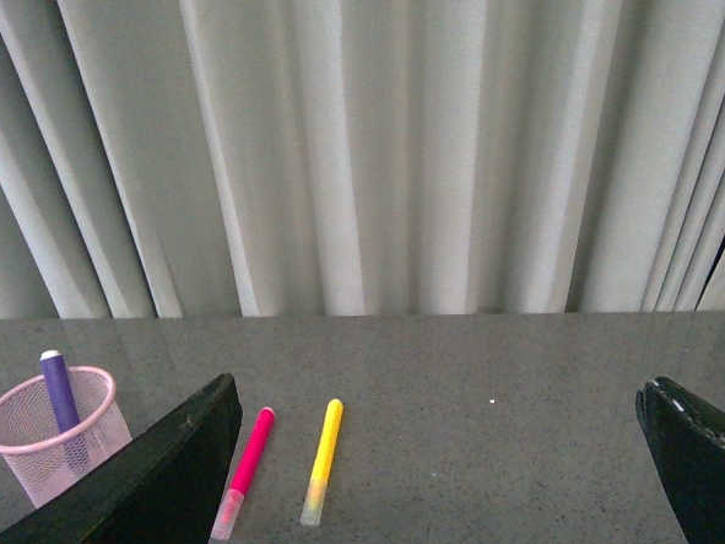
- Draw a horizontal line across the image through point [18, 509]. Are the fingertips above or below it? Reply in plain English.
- The fingertips appear above point [18, 509] in the image.
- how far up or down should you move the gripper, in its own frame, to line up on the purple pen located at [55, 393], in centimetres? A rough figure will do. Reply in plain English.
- The TCP, moving up or down in the gripper's own frame to center on the purple pen located at [55, 393], needs to go 20cm down.
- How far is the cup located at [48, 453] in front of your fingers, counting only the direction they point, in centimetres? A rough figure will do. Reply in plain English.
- The forward distance from the fingertips along the gripper's axis to the cup located at [48, 453] is 16cm.
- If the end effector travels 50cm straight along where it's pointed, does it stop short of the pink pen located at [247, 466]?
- no
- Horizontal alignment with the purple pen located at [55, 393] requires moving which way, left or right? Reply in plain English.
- To grasp the purple pen located at [55, 393], the jaws have to slide left.
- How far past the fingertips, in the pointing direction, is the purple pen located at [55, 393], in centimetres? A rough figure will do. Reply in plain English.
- The forward distance from the fingertips along the gripper's axis to the purple pen located at [55, 393] is 22cm.
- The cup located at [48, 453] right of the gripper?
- no
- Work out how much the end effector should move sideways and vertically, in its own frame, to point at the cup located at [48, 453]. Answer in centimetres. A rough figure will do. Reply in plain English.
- The alignment correction needed for the cup located at [48, 453] in the end effector's frame is 26cm to the left and 21cm down.
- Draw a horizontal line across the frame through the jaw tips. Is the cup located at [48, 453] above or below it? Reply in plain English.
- In the frame, the cup located at [48, 453] is below the jaw tips.
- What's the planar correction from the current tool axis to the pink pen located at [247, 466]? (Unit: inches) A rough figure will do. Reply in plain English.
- In the gripper's own frame, pointing the fingers straight at the pink pen located at [247, 466] calls for a shift of 5in to the left and 11in down.
